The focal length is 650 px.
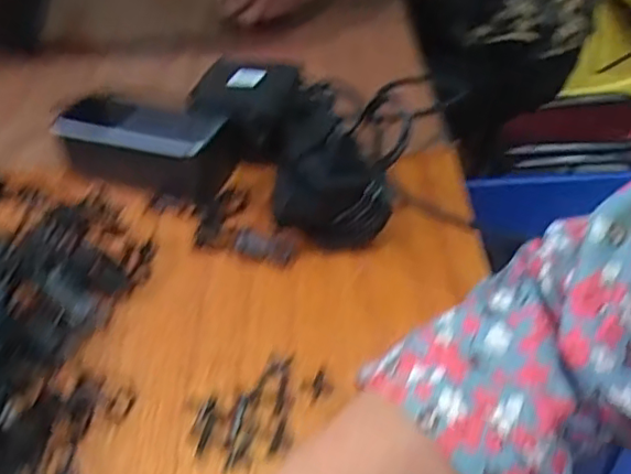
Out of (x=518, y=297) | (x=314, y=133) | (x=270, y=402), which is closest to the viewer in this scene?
(x=518, y=297)

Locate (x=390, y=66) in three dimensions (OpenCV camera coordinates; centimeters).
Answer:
(8.1, -18.3, 69.4)

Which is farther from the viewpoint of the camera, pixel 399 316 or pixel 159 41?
pixel 159 41

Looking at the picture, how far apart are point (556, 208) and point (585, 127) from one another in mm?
138

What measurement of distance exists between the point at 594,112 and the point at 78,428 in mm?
924

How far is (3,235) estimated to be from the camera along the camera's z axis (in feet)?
1.533

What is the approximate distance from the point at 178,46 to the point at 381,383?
0.605m

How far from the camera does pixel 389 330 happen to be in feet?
1.272

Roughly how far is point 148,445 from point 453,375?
0.168 m

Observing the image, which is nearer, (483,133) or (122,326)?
(122,326)

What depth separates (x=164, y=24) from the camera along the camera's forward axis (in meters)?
0.757

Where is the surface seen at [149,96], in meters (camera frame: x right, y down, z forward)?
(-0.158, -0.133, 0.614)

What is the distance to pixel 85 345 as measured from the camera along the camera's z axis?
0.387 meters

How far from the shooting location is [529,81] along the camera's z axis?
94.7 centimetres

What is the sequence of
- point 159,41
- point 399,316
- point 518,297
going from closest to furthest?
point 518,297
point 399,316
point 159,41

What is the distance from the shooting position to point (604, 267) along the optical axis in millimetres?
264

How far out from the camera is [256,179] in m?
0.499

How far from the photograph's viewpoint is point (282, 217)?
1.440 feet

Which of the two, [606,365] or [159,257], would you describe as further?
[159,257]

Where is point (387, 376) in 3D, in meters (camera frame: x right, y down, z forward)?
(0.032, 0.062, 0.287)

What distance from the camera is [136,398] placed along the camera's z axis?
363mm

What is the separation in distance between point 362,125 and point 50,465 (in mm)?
318

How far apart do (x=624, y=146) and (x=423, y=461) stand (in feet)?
3.074
